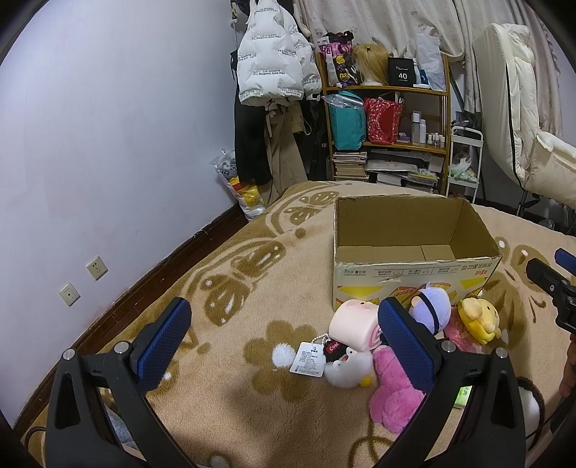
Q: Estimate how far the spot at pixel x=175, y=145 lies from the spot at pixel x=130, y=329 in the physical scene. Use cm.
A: Best guess: 97cm.
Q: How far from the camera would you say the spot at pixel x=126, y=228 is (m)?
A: That's 0.88m.
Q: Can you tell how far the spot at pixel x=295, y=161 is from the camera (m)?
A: Maybe 1.22m.
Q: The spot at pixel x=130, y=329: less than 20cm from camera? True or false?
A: False
